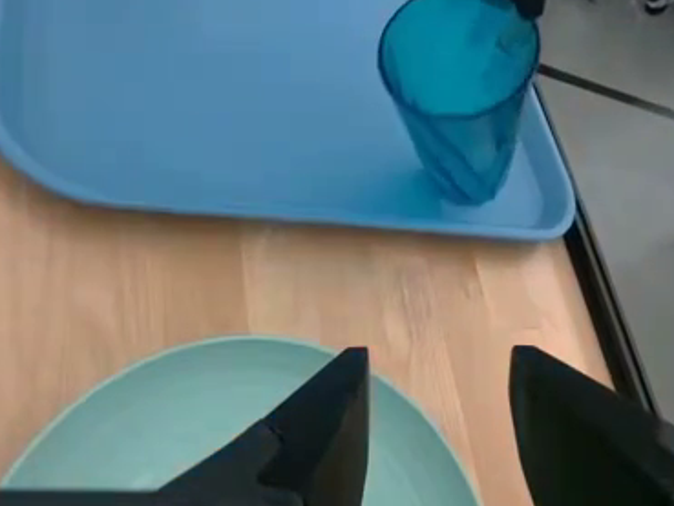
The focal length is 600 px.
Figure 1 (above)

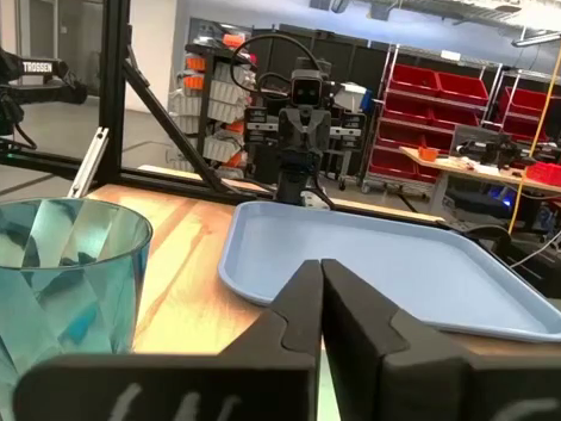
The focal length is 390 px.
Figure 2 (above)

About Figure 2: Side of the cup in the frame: left.
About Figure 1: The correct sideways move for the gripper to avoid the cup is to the left.
